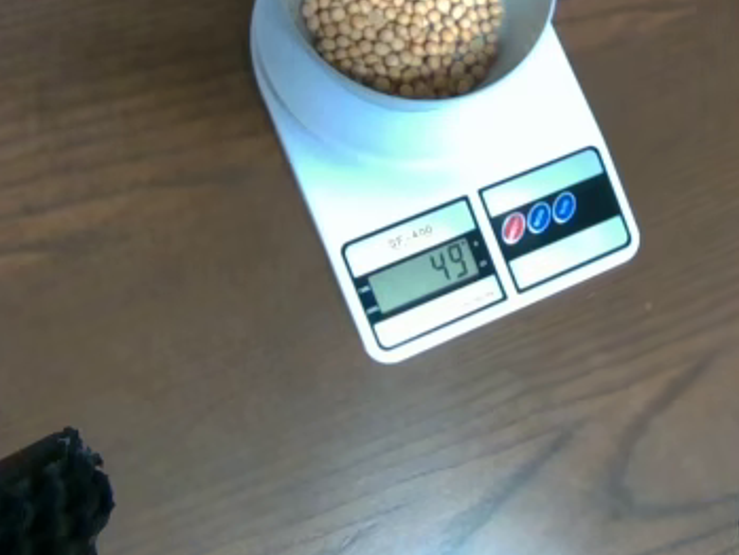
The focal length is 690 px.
the display less than 30 centimetres from the end effector fingertips
(Y/N)
Answer:
Y
if the hand moves 46 centimetres straight ahead, does it still fall short of the white scale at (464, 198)
(Y/N)
Answer:
N
